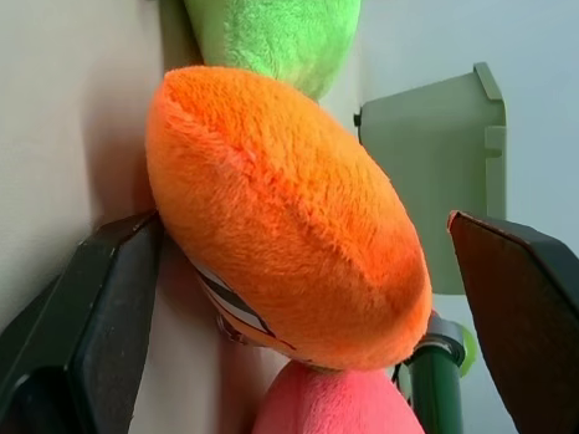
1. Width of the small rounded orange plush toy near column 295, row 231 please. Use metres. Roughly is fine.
~0.04 metres.
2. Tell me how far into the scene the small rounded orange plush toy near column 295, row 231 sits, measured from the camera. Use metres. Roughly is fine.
~0.08 metres.
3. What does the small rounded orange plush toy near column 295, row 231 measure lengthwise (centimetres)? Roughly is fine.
~7 centimetres.
